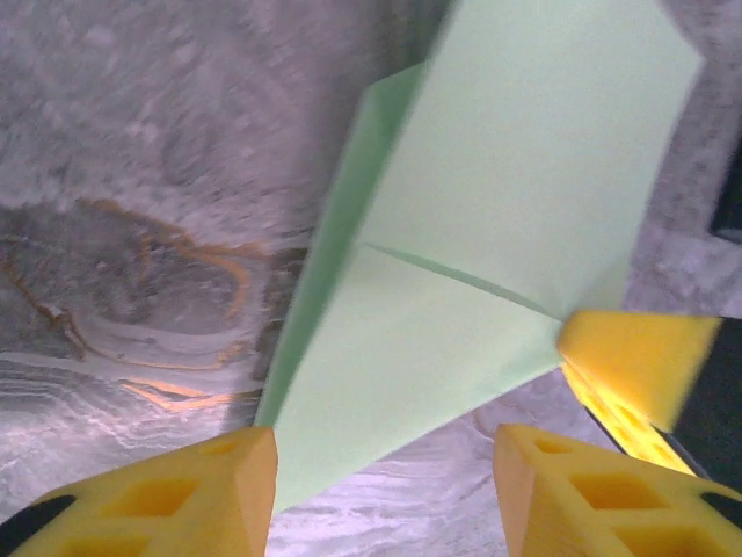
- My fingers vs the green paper near (462, 240): how far apart, left to right?
- right by 2.3 cm
- If the end effector travels 8.5 cm straight along where it's pointed, does it stop short of the green paper near (462, 240)? Reply YES or NO.
- NO
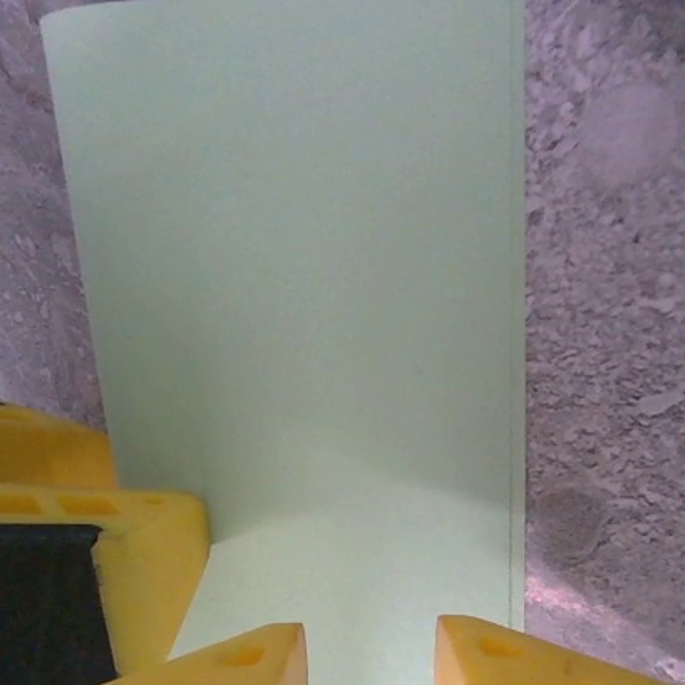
- My fingers vs the paper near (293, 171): how far apart, left to right?
- left by 1.3 cm
- If the end effector travels 10 cm straight along where it's pointed, does it stop short of the paper? Reply YES or NO.
- NO
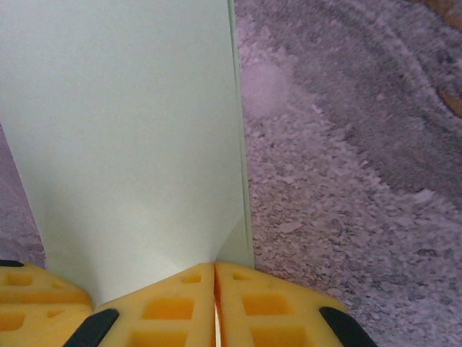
- My fingers vs the paper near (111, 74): how far apart, left to right?
- left by 3.1 cm
- If the end effector travels 0.7 cm straight along where it's pointed, does it stop short of the paper? Reply YES or NO.
- YES
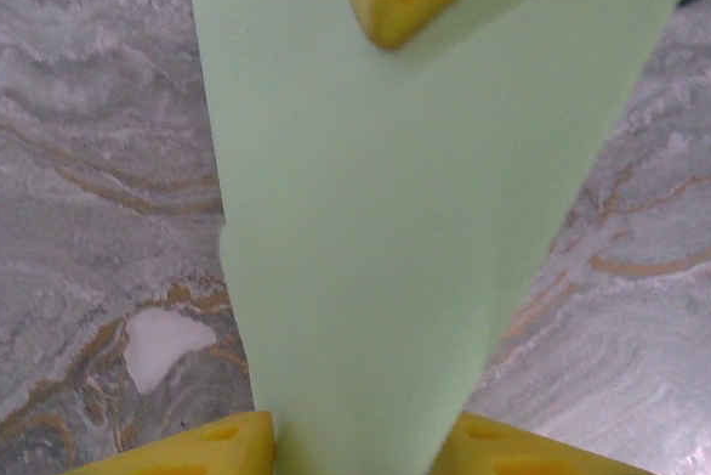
- My fingers vs the green paper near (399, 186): how far apart, left to right?
- right by 0.9 cm
